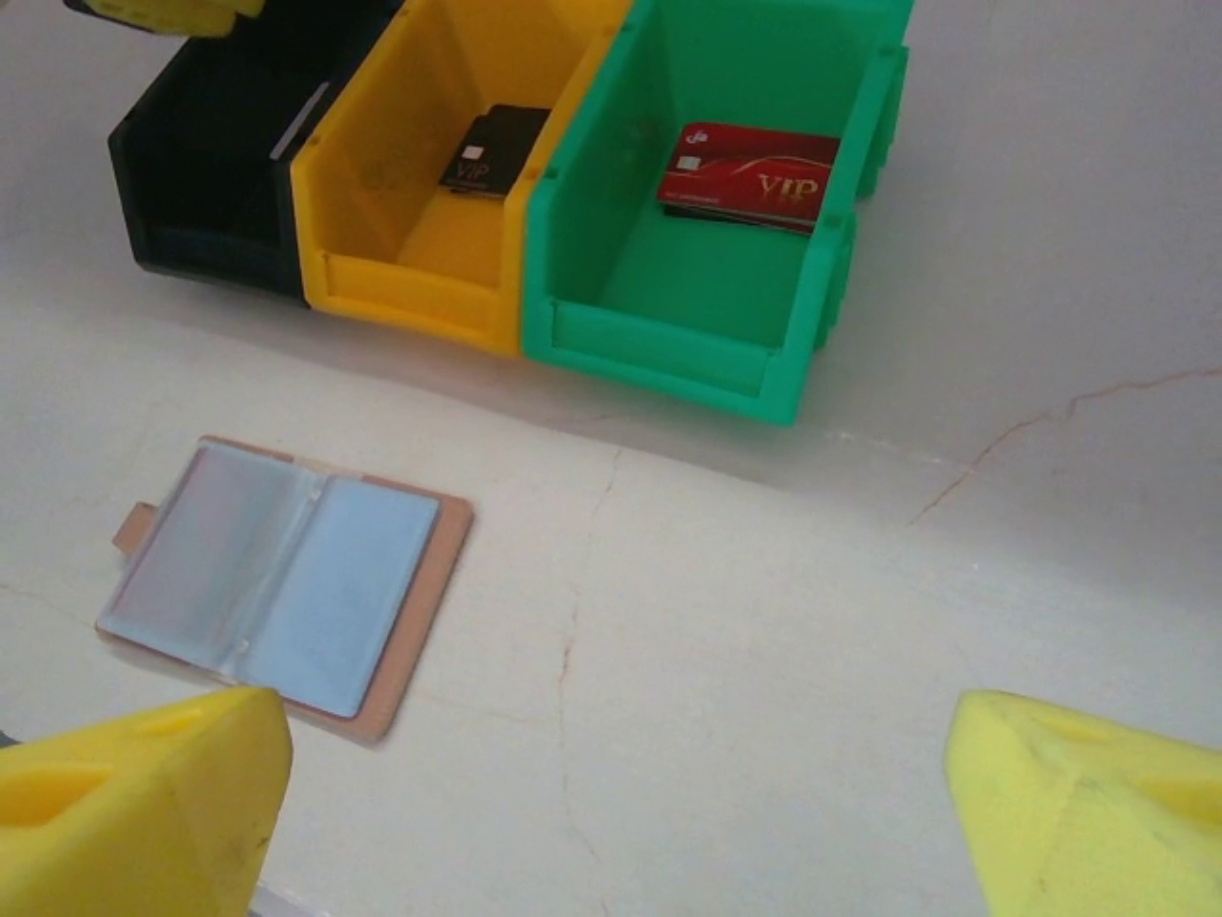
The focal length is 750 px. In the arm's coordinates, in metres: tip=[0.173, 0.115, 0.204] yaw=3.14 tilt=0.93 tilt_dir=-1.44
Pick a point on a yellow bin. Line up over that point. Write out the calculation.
Yellow bin: pixel (405, 237)
Going straight down, the gripper lands at: (714, 789)
Gap right in the image ~ -0.148 m
Gap up in the image ~ 0.270 m
Image right, in the arm's axes = (cos(yaw), sin(yaw)) = (cos(3.14), sin(3.14)) = (-1.000, 0.002)
Image up, in the arm's axes = (-sin(yaw), cos(yaw)) = (-0.002, -1.000)
Move = gap right * image right + gap up * image up = -0.148 * (-1.000, 0.002) + 0.270 * (-0.002, -1.000) = (0.147, -0.270) m
Target = tip + move = (0.173, 0.115) + (0.147, -0.270) = (0.320, -0.155) m
Length of the move = sqrt(0.147**2 + (-0.270)**2) = 0.307 m
Lined up already (within 0.02 m)? 0.307 >= 0.02, so no
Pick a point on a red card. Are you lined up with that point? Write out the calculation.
Red card: pixel (728, 172)
Going straight down, the gripper lands at: (714, 789)
Gap right in the image ~ 0.024 m
Gap up in the image ~ 0.276 m
Image right, in the arm's axes = (cos(yaw), sin(yaw)) = (cos(3.14), sin(3.14)) = (-1.000, 0.002)
Image up, in the arm's axes = (-sin(yaw), cos(yaw)) = (-0.002, -1.000)
Move = gap right * image right + gap up * image up = 0.024 * (-1.000, 0.002) + 0.276 * (-0.002, -1.000) = (-0.025, -0.276) m
Target = tip + move = (0.173, 0.115) + (-0.025, -0.276) = (0.148, -0.161) m
Length of the move = sqrt((-0.025)**2 + (-0.276)**2) = 0.277 m
Lined up (within 0.02 m)? 0.277 >= 0.02, so no
